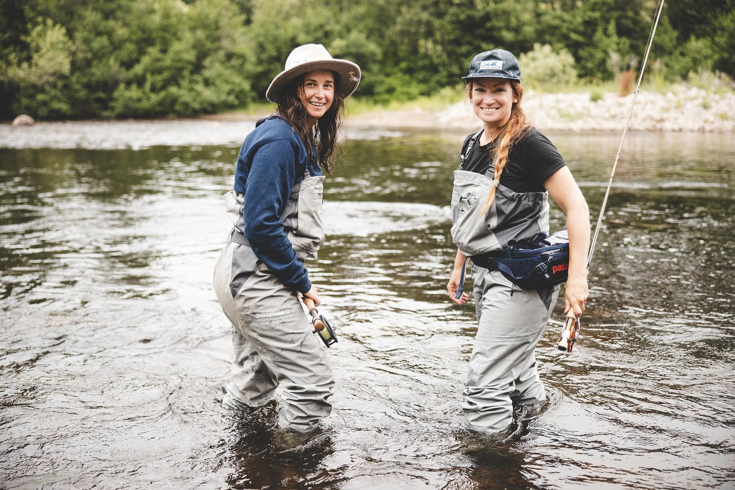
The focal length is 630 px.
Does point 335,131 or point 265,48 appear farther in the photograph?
point 265,48

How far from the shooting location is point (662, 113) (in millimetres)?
24359

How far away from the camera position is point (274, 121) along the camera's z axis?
10.2 ft

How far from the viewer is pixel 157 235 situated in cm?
929

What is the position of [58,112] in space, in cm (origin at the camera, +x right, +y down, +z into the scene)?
(-1811, -776, 3672)

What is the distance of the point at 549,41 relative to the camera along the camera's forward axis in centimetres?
3972

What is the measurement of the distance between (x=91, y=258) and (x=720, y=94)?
955 inches

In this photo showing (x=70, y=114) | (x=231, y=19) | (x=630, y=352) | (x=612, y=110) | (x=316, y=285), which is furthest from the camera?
(x=231, y=19)

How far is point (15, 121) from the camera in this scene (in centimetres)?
3231

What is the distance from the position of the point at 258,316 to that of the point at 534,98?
28.2 metres

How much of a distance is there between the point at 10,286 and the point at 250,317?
4.62 m

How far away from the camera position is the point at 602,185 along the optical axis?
1247 cm

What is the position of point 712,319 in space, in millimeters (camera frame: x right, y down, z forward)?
(2999, 644, 5441)

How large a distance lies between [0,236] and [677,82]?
88.5 feet

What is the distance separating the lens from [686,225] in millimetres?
9273

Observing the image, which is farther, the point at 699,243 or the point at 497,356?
the point at 699,243

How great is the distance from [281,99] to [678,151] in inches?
666

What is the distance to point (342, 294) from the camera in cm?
644

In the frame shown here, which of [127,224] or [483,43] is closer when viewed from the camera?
[127,224]

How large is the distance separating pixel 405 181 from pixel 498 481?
11395 millimetres

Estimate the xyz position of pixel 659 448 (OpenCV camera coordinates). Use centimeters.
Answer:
(159, 111, 341)

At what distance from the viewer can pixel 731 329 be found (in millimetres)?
5172

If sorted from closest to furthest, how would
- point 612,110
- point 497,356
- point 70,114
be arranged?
point 497,356, point 612,110, point 70,114
